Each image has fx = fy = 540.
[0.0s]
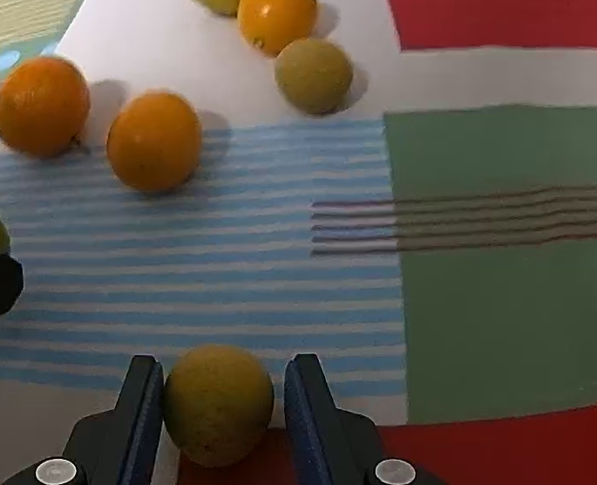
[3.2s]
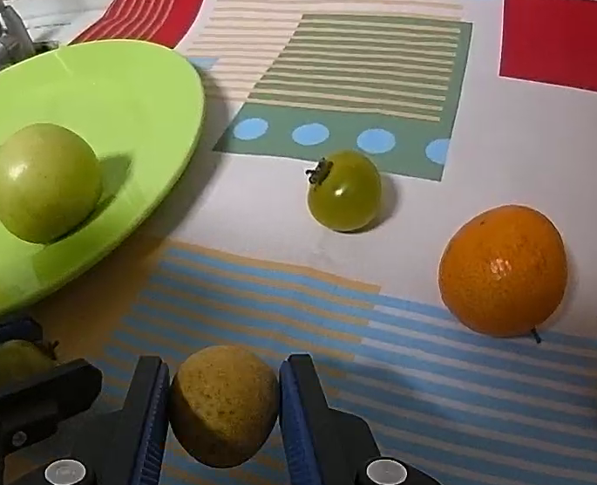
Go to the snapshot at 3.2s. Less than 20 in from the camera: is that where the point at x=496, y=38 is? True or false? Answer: True
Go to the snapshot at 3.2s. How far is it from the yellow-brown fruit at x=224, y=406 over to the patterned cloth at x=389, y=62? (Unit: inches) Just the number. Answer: 8.8
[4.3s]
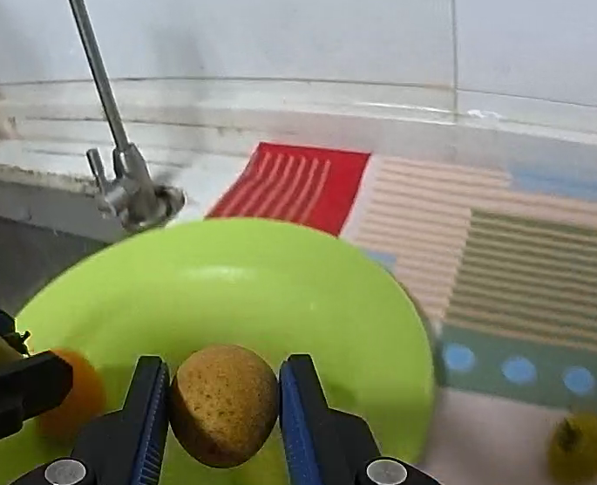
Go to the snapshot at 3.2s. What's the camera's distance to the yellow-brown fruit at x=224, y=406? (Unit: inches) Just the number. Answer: 4.3
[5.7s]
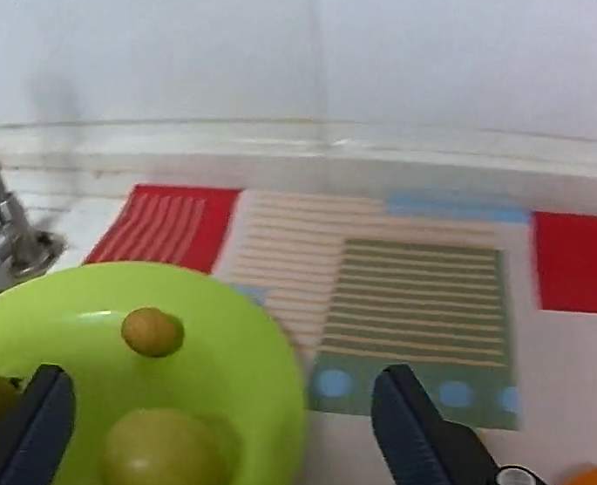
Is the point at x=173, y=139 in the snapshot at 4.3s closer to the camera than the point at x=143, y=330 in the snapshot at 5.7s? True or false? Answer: False
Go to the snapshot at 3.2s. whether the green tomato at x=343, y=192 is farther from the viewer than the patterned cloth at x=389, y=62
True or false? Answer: False
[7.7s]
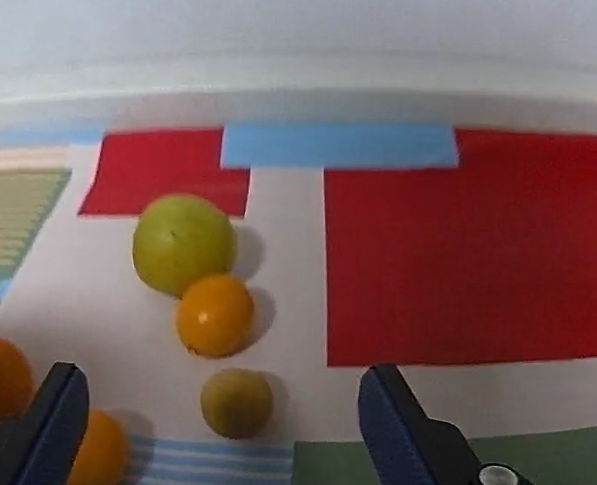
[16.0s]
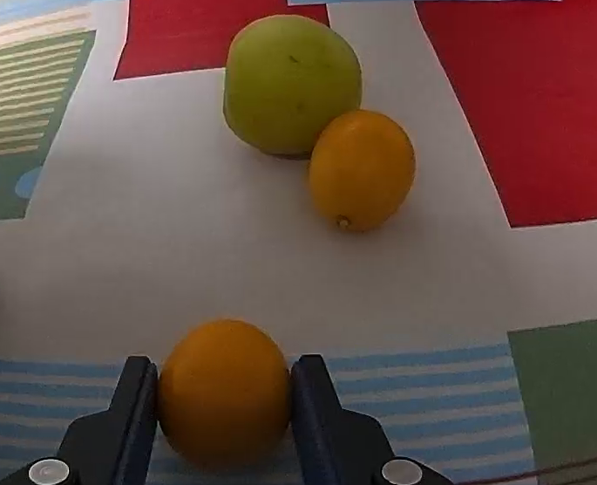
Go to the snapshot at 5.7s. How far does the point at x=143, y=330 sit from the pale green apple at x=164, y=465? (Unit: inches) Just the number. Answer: 3.8
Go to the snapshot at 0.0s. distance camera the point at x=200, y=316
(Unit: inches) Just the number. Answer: 5.9
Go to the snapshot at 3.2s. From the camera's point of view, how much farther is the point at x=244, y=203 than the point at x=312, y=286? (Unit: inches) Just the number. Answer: 1.3
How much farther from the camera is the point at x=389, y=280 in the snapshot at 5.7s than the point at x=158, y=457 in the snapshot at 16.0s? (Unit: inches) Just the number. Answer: 7.9
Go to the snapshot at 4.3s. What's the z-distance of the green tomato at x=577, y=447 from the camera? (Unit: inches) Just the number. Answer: 7.2
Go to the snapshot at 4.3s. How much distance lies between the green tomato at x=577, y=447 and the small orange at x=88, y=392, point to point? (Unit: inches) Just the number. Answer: 8.2
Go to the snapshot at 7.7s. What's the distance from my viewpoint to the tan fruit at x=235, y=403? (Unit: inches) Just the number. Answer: 7.7
